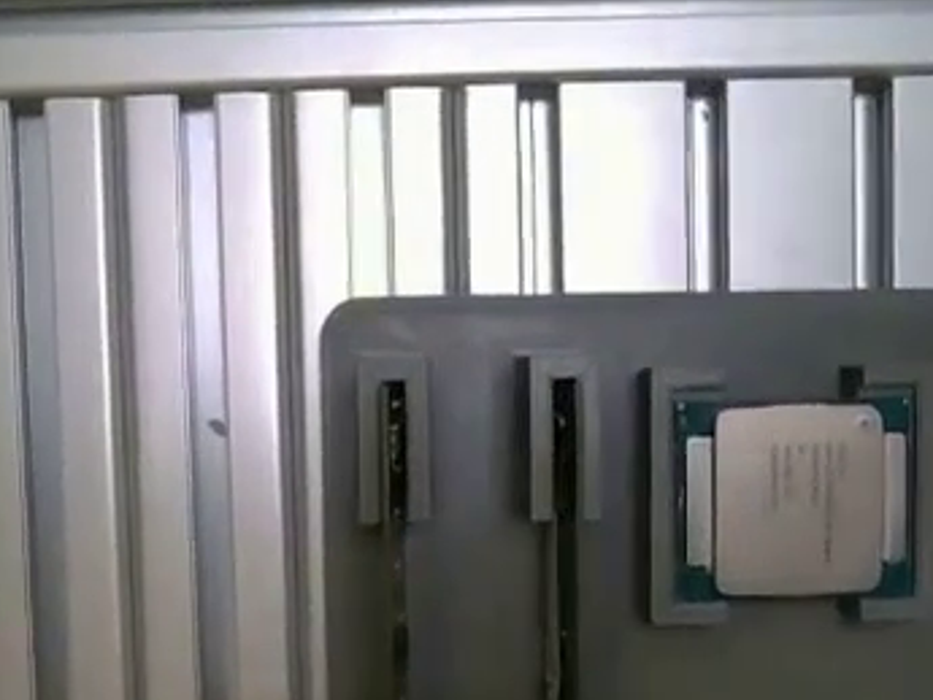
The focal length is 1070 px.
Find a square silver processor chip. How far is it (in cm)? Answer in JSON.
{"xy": [796, 466], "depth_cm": 23.3}
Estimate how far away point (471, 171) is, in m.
0.252
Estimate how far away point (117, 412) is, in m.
0.258
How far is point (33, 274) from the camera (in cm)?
25.8
